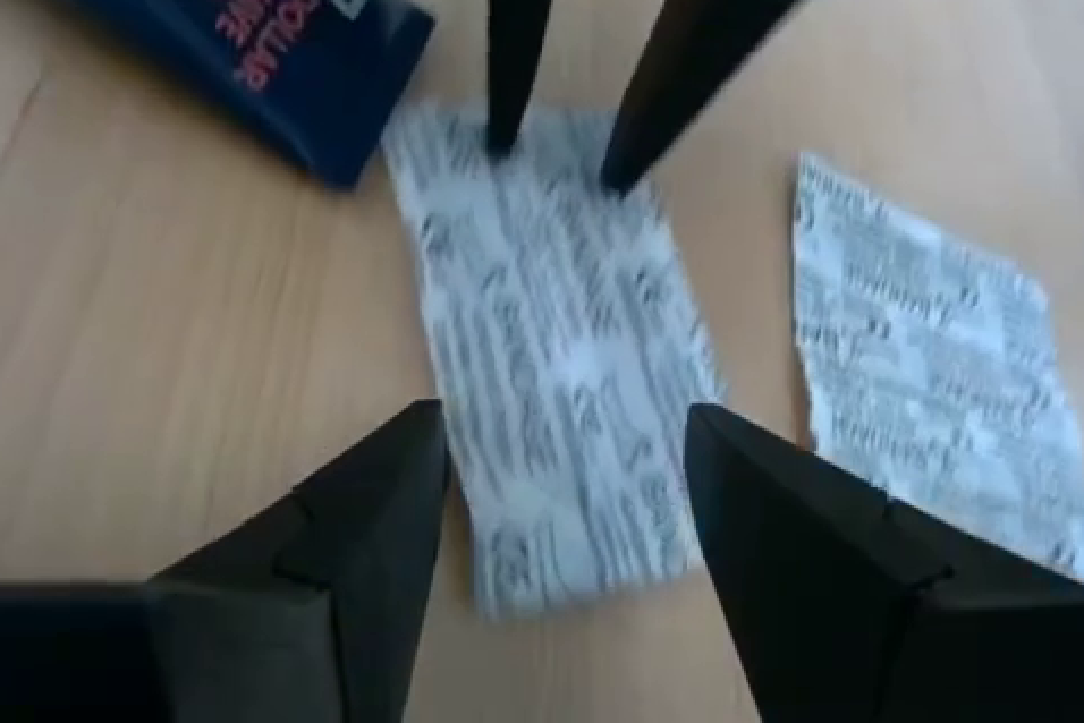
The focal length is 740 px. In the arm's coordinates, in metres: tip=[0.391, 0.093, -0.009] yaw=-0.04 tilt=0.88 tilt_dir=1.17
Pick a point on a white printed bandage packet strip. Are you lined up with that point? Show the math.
White printed bandage packet strip: at (559, 307)
Spot straight below the gripper: (544, 452)
Gap right in the picture ~ 0.003 m
Gap up in the picture ~ 0.026 m
Picture right, in the arm's axes = (cos(yaw), sin(yaw)) = (cos(-0.04), sin(-0.04)) = (0.999, -0.040)
Picture up, in the arm's axes = (-sin(yaw), cos(yaw)) = (0.040, 0.999)
Move = gap right * picture right + gap up * picture up = 0.003 * (0.999, -0.040) + 0.026 * (0.040, 0.999) = (0.004, 0.026) m
Goal = tip + move = (0.391, 0.093) + (0.004, 0.026) = (0.395, 0.119) m
Length of the move = sqrt(0.004**2 + 0.026**2) = 0.026 m
Lined up (within 0.02 m)? 0.026 >= 0.02, so no
